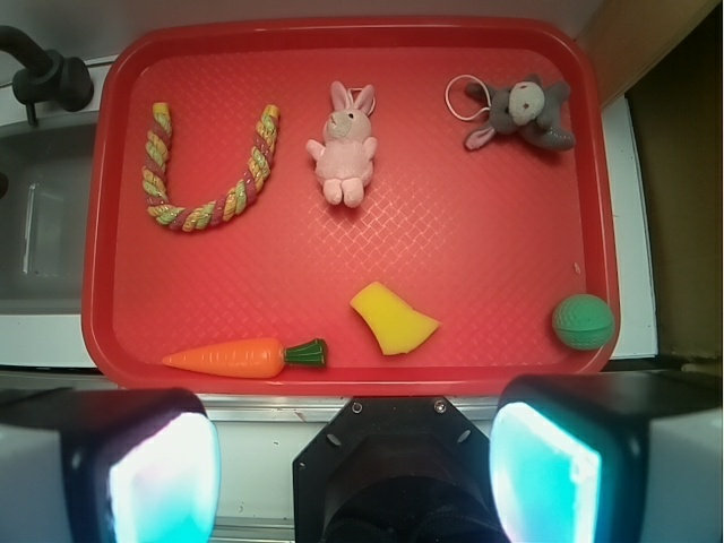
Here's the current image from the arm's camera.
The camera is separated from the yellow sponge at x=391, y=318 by 259 millimeters.
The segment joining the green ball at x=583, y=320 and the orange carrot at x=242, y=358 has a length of 237 millimeters.
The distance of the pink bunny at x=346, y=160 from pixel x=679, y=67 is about 263 millimeters.
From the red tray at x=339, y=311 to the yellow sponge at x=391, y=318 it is 41 millimeters.
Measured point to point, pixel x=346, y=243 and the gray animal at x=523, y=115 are 158 millimeters apart.
